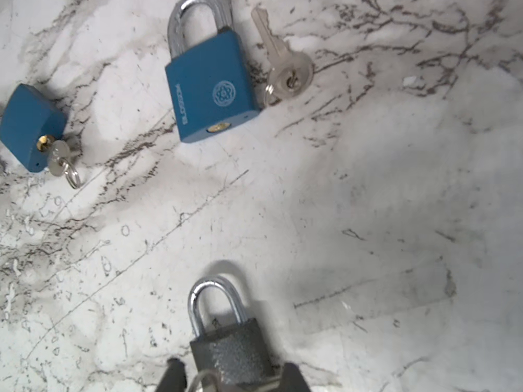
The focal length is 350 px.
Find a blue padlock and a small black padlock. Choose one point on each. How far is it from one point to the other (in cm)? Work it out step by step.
Blue padlock: at (206, 69), depth ≈ 14.8 cm
Small black padlock: at (231, 349), depth ≈ 14.2 cm
Offset in the image plane ≈ 10.9 cm
Depth offset = 14.8 − 14.2 = 0.6 cm
Distance = √(offset in the image plane² + depth offset²) = √(10.9² + 0.6²) = 10.9 cm
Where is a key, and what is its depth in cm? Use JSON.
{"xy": [290, 75], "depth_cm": 14.5}
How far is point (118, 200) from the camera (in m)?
0.19
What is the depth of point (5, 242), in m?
0.23
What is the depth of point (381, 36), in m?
0.13
